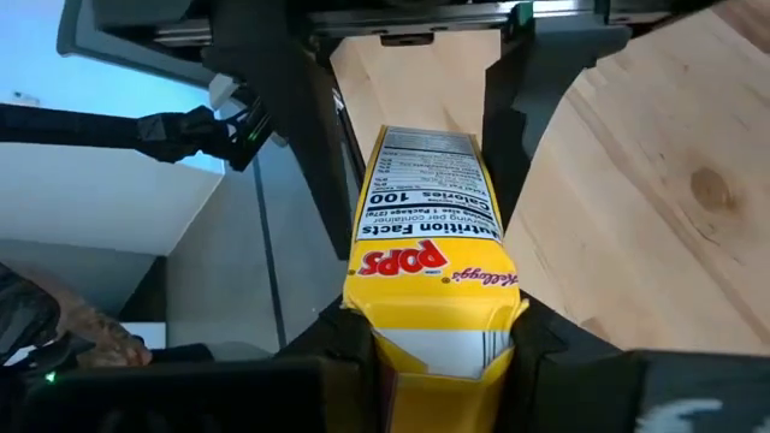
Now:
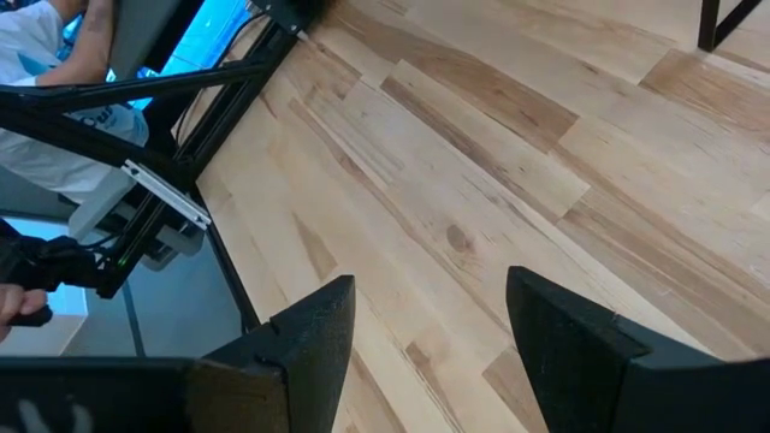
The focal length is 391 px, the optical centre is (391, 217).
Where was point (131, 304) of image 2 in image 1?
[259, 178]
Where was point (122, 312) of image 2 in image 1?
[251, 183]
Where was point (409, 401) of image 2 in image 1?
hidden
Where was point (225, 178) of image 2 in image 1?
[365, 60]
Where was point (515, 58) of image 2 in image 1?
out of view
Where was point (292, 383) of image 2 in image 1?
on the gripper
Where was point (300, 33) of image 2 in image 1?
out of view
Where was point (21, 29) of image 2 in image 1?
out of view
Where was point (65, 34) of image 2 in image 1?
out of view
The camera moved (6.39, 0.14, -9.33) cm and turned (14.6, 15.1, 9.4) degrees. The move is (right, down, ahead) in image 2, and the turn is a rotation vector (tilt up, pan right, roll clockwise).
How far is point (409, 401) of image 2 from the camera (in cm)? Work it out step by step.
Same point in image 1: hidden, so can't triangulate
Depth ≈ 35.7 cm
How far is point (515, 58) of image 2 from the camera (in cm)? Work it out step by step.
Same point in image 1: out of view, so can't triangulate
Depth ≈ 39.7 cm
